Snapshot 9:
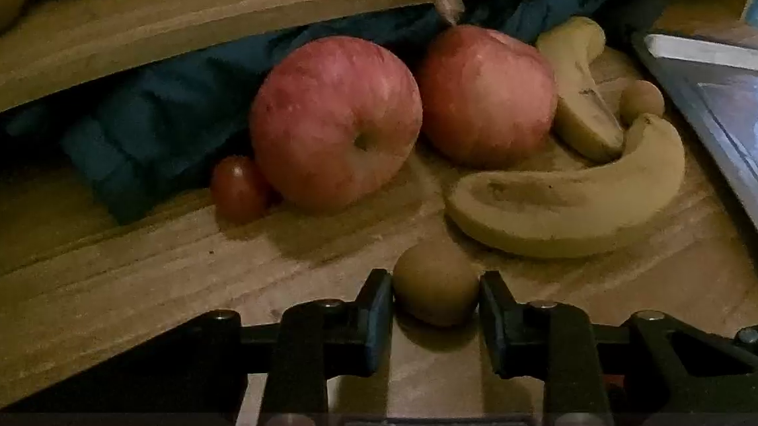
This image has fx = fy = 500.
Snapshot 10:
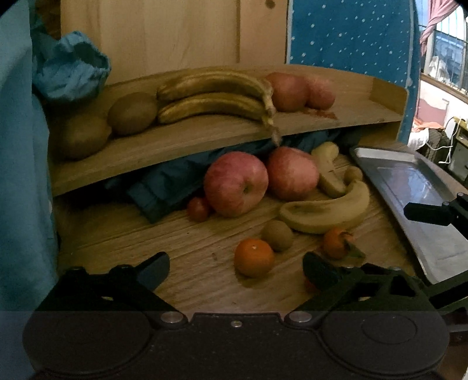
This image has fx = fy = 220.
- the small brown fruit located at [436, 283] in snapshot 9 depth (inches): 5.6
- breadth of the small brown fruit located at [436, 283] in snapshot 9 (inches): 1.0
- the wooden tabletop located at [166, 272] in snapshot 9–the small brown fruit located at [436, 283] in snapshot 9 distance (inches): 4.0
